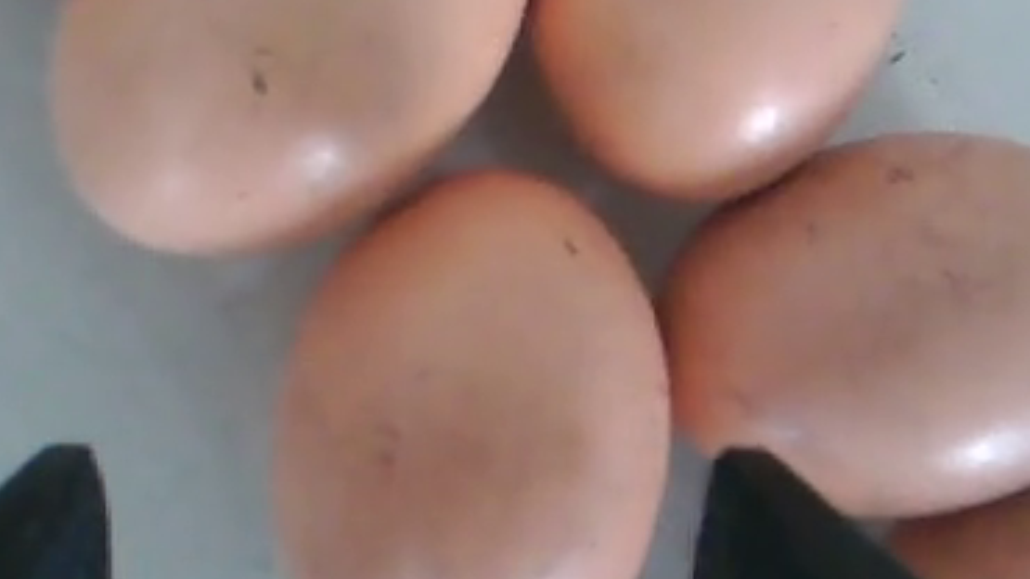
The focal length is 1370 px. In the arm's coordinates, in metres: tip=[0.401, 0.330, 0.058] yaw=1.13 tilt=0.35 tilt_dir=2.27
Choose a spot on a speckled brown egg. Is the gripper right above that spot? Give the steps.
Speckled brown egg: pixel (928, 318)
Going straight down, the gripper lands at: (397, 517)
Offset right in the picture ≈ 0.053 m
Offset up in the picture ≈ 0.018 m
Picture right, in the arm's axes = (cos(yaw), sin(yaw)) = (cos(1.13), sin(1.13)) = (0.427, 0.904)
Picture up, in the arm's axes = (-sin(yaw), cos(yaw)) = (-0.904, 0.427)
Move = offset right × picture right + offset up × picture up = 0.053 × (0.427, 0.904) + 0.018 × (-0.904, 0.427) = (0.006, 0.056) m
New position = tip + move = (0.401, 0.330) + (0.006, 0.056) = (0.407, 0.386) m
Distance to move = √(0.006² + 0.056²) = 0.056 m
Lined up (within 0.02 m)? 0.056 ≥ 0.02, so no
